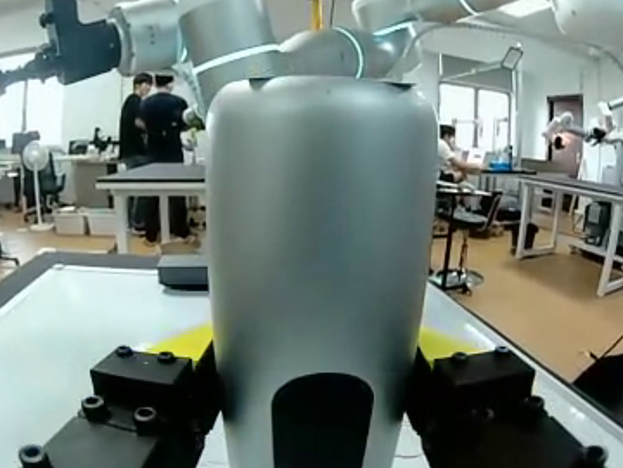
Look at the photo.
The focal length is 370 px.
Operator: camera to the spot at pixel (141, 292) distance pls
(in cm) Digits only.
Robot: 45.0
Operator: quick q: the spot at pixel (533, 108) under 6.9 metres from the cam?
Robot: Yes
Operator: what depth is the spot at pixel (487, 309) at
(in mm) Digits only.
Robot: 2080
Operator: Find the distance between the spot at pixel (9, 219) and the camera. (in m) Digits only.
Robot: 3.556
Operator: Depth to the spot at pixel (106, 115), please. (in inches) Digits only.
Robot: 180.3
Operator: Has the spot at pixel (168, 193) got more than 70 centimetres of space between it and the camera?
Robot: Yes
